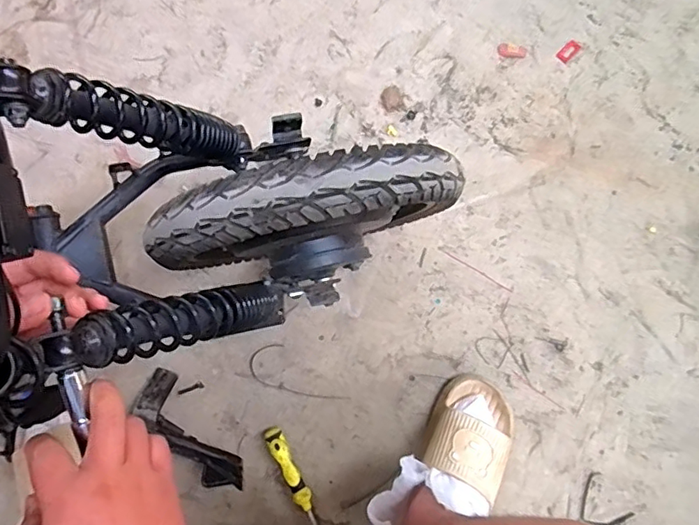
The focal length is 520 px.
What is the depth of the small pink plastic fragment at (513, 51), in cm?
96.3
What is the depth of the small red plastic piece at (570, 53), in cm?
95.9
